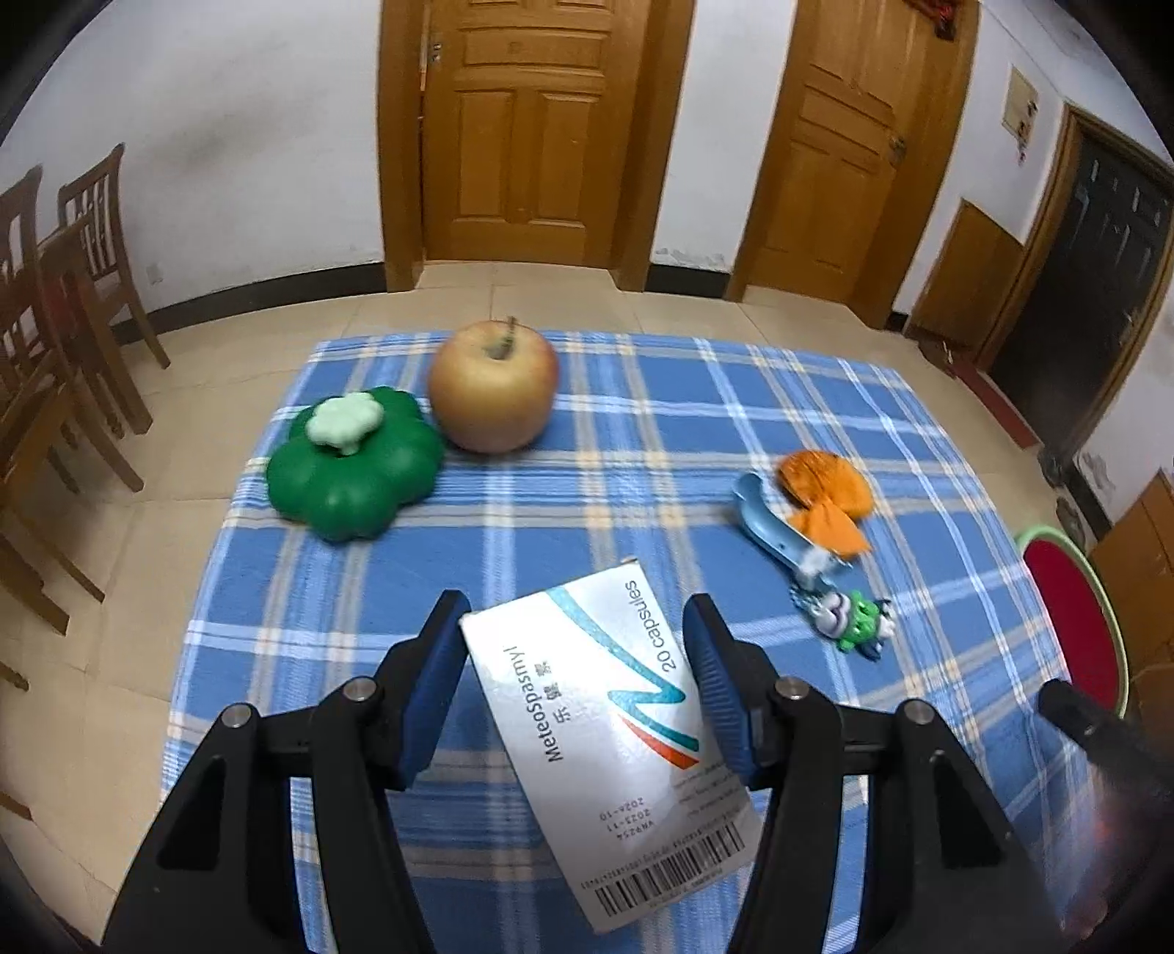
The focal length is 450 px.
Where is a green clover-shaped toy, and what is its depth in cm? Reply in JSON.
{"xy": [353, 470], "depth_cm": 18.8}
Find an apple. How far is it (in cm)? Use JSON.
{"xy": [492, 386], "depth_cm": 20.1}
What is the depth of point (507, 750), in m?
0.086
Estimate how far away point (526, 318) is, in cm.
141.8
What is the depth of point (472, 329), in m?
0.212
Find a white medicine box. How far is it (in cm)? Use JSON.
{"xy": [610, 734], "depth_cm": 9.0}
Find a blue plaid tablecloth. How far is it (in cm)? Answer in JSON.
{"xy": [588, 514], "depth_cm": 21.9}
